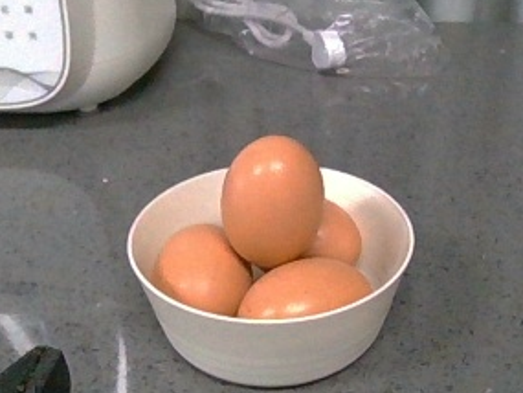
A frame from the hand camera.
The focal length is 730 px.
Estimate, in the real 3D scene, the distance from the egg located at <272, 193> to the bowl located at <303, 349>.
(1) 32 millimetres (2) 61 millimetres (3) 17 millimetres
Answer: 2
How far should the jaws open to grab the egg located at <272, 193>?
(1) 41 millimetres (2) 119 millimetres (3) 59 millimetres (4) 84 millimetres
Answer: 1
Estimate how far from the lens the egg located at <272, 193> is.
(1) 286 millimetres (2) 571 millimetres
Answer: 1
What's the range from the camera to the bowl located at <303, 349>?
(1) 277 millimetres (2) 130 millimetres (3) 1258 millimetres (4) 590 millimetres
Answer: 1
